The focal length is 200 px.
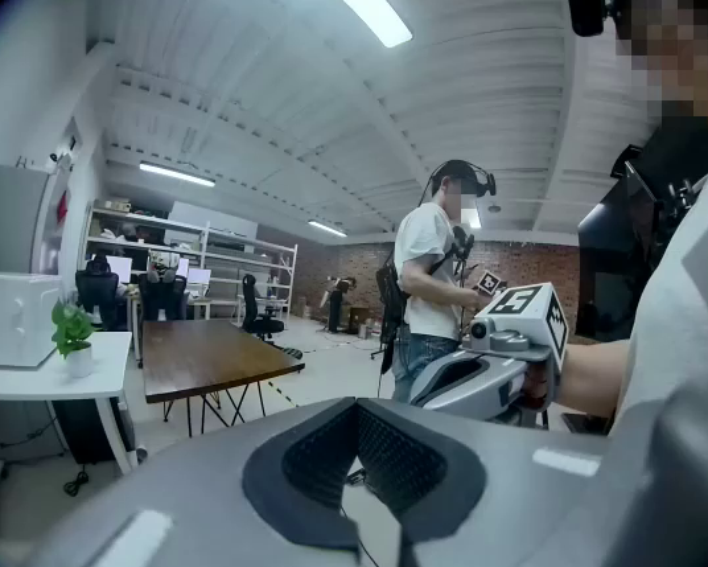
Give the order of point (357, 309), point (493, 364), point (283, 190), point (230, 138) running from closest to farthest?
1. point (493, 364)
2. point (230, 138)
3. point (283, 190)
4. point (357, 309)

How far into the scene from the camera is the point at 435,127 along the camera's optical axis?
72.46 inches

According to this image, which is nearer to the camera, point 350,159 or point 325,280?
point 350,159

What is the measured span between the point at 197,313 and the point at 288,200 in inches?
118.46

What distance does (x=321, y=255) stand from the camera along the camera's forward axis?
6248 millimetres

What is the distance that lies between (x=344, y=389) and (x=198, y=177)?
11.812 feet

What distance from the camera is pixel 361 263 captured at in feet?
17.860

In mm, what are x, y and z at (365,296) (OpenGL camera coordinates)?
(296, -345, -5251)

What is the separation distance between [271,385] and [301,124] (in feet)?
9.895

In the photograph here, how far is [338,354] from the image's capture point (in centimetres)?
327.9

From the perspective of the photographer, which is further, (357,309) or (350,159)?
(357,309)

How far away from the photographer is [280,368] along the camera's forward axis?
0.756 metres

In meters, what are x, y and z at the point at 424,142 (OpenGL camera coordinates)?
(0.832, 1.699, -2.102)

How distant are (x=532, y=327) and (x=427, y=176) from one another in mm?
3162

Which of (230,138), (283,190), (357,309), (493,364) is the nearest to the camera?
(493,364)

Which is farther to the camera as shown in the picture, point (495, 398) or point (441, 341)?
point (441, 341)

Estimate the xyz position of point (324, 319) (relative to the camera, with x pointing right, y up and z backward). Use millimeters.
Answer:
(-878, -1050, -5827)

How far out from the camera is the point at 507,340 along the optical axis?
0.175 meters

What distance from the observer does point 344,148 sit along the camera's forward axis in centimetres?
245.4

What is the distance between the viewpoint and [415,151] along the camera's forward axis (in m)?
2.304

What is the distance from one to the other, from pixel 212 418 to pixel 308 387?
3.460 feet

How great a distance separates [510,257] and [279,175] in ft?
14.973

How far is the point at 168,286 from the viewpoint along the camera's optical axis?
1.634m
